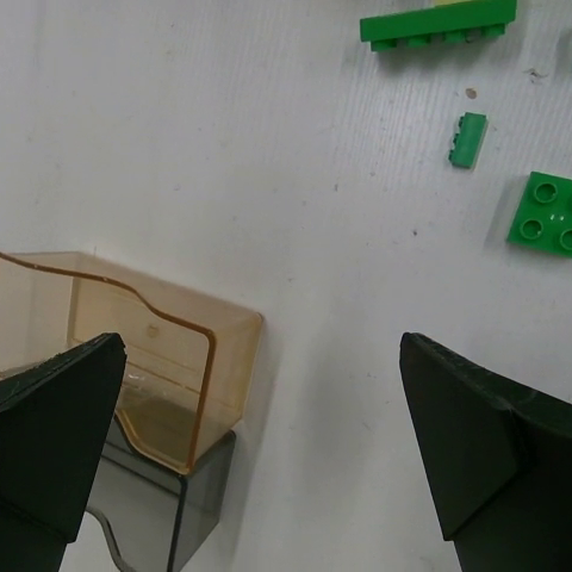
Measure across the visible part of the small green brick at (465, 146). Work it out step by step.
Actual size ≈ 2.5 cm
Opposite edges: (459, 167), (475, 113)
Apparent size = √((475 − 459)² + (167 − 113)²) = 56 px
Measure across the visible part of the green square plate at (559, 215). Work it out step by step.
Actual size ≈ 3.1 cm
Opposite edges: (546, 252), (570, 180)
Apparent size = √((570 − 546)² + (252 − 180)²) = 76 px
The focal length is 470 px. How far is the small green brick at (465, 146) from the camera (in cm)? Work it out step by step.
Depth = focal length × actual size ÷ apparent size = 470 × 2.5 ÷ 56 = 21.0 cm
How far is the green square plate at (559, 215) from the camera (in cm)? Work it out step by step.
Depth = focal length × actual size ÷ apparent size = 470 × 3.1 ÷ 76 = 19.2 cm
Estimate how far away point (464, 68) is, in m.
0.219
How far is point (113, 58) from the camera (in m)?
0.297
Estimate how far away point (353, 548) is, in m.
0.278
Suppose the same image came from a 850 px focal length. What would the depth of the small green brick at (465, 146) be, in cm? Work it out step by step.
Depth = focal length × actual size ÷ apparent size = 850 × 2.5 ÷ 56 = 37.9 cm
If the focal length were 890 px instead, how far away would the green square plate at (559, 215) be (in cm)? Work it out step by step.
Depth = focal length × actual size ÷ apparent size = 890 × 3.1 ÷ 76 = 36.3 cm
